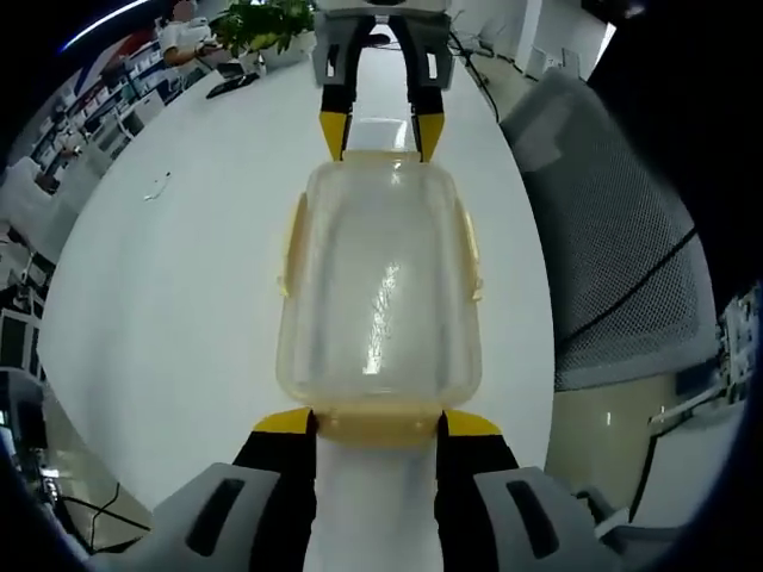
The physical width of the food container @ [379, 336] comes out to 0.108 meters.
